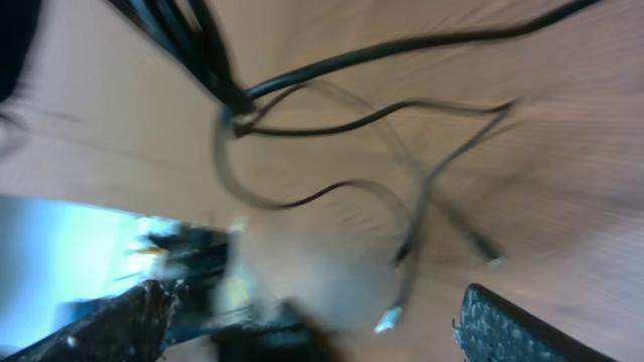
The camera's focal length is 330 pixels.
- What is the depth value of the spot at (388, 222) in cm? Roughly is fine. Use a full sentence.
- From the look of it, the spot at (388, 222) is 42 centimetres from the camera.
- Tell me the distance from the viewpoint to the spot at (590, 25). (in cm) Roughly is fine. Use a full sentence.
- The distance from the camera to the spot at (590, 25) is 27 centimetres.
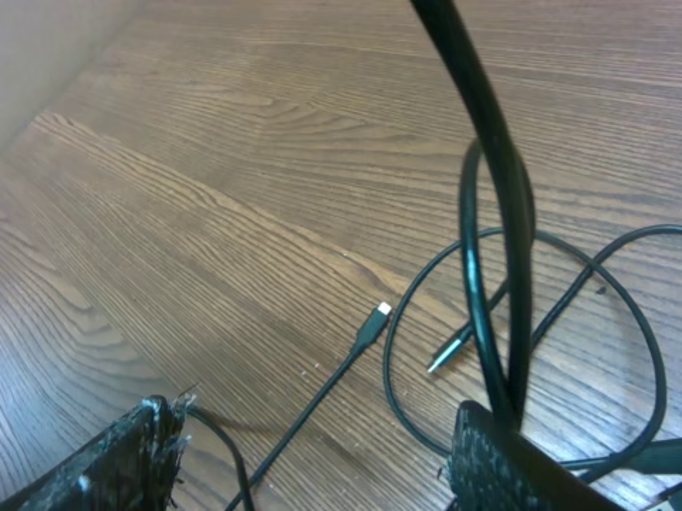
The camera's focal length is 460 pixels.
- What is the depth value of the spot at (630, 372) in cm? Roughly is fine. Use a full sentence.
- From the look of it, the spot at (630, 372) is 25 centimetres from the camera.
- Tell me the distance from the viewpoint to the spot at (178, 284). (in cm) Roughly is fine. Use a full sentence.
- The distance from the camera to the spot at (178, 284) is 41 centimetres.
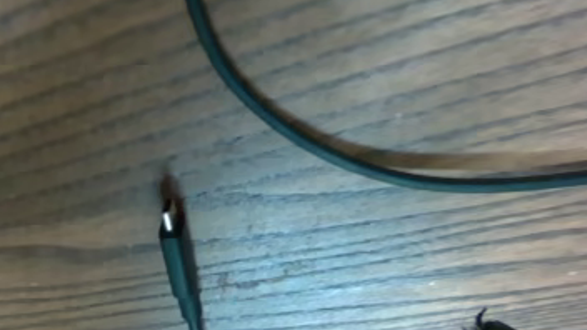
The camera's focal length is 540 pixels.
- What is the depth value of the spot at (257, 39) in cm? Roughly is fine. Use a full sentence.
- From the look of it, the spot at (257, 39) is 14 centimetres from the camera.
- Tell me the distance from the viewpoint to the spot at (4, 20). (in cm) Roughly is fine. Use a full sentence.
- The distance from the camera to the spot at (4, 20) is 13 centimetres.
